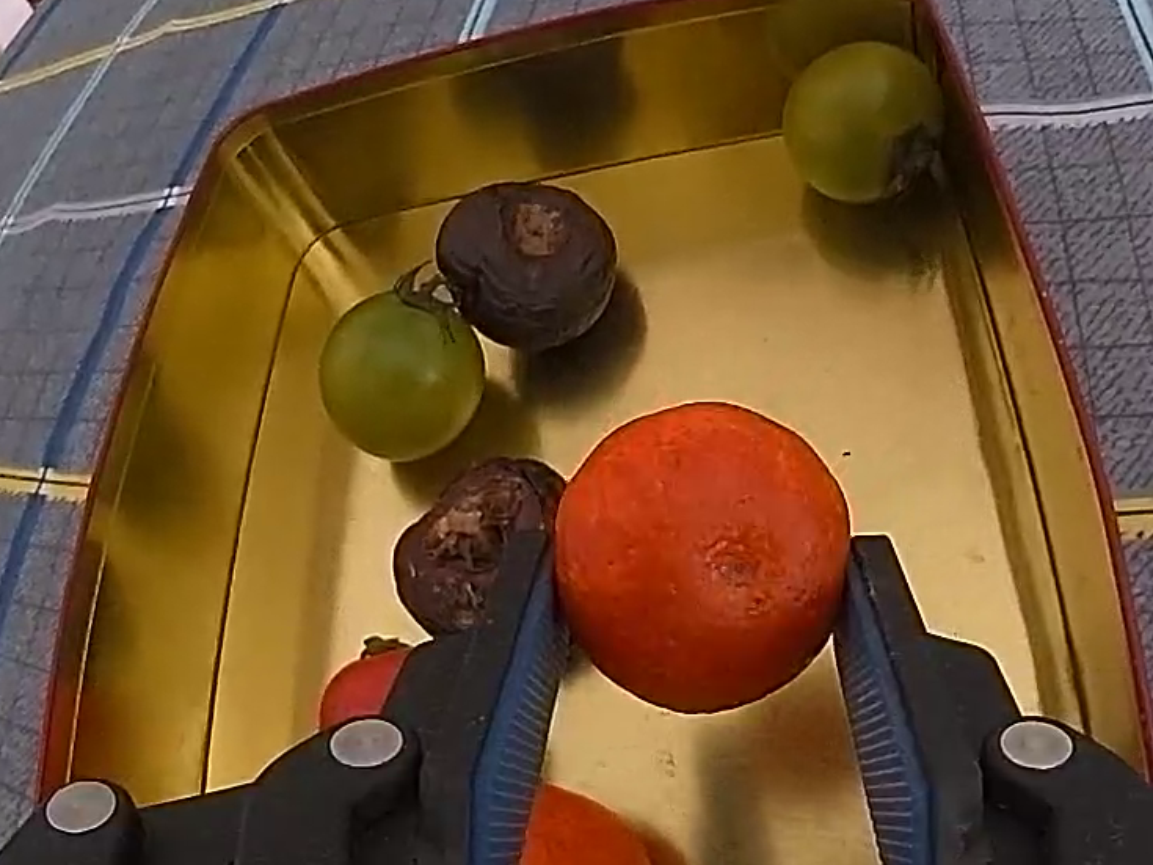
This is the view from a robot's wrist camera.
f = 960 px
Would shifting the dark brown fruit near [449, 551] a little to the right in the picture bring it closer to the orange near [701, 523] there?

yes

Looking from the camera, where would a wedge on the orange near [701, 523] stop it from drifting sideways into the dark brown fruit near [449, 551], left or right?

left

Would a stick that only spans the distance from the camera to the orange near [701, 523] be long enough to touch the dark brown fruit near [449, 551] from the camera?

no

